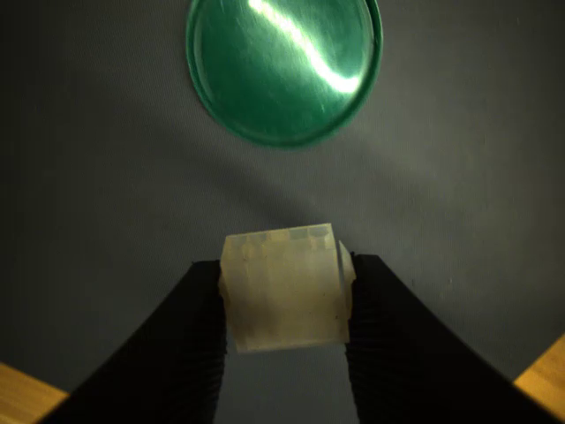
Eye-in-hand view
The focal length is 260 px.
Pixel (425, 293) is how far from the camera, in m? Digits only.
0.195

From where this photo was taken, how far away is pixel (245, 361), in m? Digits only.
0.184

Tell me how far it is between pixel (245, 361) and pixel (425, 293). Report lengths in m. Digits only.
0.183

